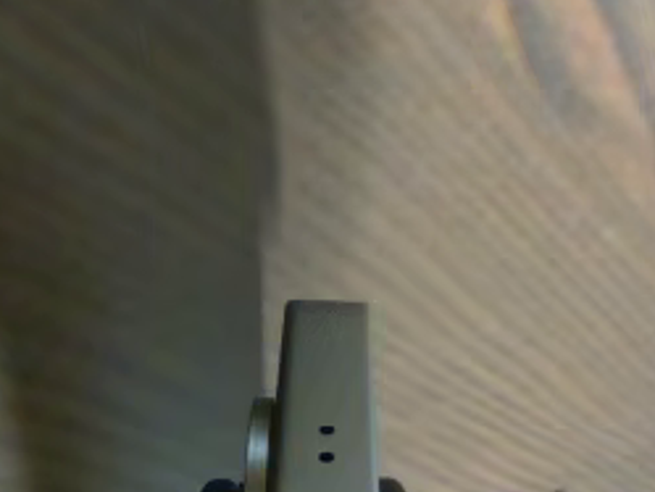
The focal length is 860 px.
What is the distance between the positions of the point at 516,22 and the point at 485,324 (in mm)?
59

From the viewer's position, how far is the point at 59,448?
0.367 feet

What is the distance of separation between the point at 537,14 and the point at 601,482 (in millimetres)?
138

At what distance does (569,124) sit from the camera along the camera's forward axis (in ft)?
0.545

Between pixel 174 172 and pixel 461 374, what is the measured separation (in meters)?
0.083

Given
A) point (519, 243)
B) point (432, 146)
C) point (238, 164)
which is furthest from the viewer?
point (519, 243)

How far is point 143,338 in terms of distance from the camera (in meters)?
0.115

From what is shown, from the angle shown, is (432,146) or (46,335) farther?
(432,146)

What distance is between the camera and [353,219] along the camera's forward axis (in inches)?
5.30

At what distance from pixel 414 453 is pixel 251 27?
0.308ft

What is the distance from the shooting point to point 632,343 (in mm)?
217

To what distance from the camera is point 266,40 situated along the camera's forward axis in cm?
11.3

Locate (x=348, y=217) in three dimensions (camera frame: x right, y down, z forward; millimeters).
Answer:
(3, -5, 134)

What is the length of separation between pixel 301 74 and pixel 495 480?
0.114 m

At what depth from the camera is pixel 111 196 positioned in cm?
10.5

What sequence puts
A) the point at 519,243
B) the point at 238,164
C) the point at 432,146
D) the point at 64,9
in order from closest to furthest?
the point at 64,9 → the point at 238,164 → the point at 432,146 → the point at 519,243

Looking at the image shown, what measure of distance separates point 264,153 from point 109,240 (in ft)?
0.082

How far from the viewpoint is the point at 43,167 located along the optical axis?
0.320 feet

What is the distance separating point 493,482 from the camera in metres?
0.193

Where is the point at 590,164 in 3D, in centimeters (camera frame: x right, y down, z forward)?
(5.4, -1.7, 17.6)

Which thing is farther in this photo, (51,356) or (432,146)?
(432,146)

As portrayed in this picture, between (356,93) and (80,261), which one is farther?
(356,93)

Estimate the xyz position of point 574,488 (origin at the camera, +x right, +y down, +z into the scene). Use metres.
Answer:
(0.063, 0.062, 0.222)
